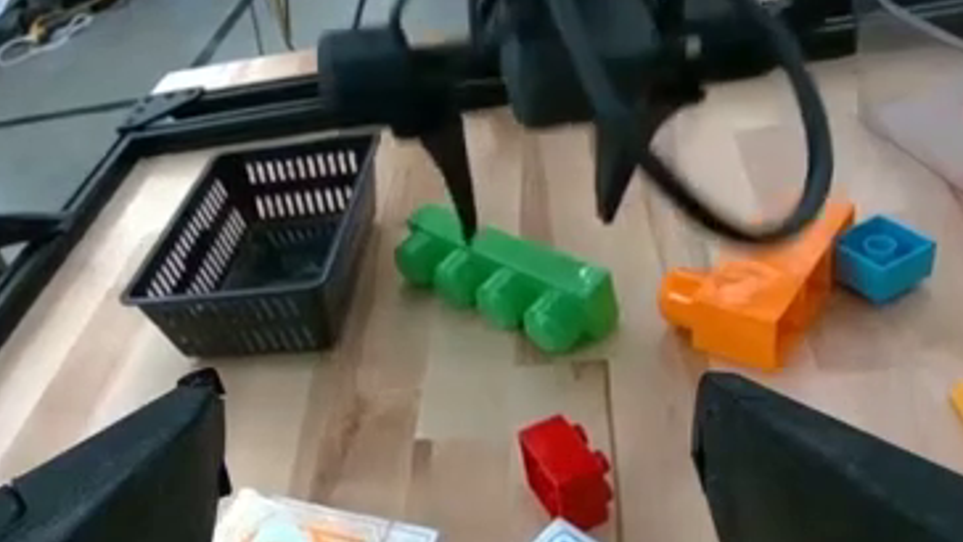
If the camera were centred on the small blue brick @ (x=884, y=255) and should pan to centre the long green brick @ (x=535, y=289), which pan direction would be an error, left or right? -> Right.
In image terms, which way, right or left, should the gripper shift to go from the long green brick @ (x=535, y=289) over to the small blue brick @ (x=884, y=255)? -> Right.
